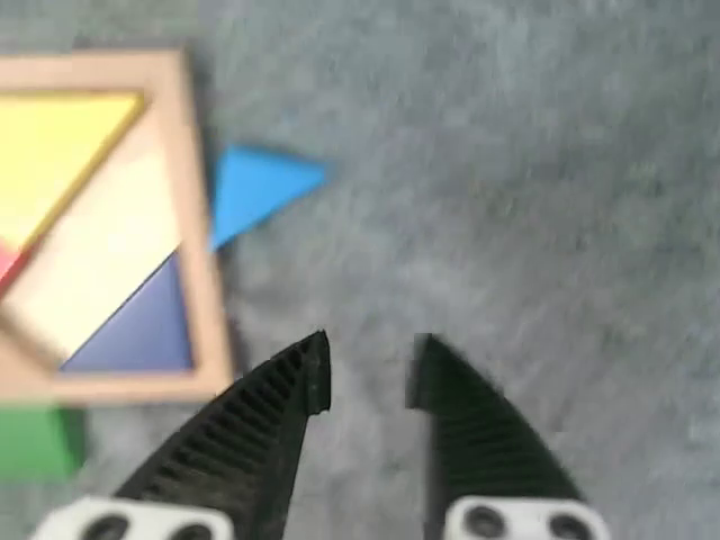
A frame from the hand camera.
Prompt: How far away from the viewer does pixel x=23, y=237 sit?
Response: 171 mm

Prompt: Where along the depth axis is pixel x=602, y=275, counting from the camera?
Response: 189 mm

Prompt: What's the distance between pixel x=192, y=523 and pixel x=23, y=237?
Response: 144 mm

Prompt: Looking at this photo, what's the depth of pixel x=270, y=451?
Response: 91 mm

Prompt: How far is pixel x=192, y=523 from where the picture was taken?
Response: 71 mm

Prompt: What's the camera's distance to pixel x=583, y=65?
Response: 166 mm

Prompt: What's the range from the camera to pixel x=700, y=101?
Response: 171 mm

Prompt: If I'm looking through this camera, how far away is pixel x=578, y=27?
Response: 163 mm

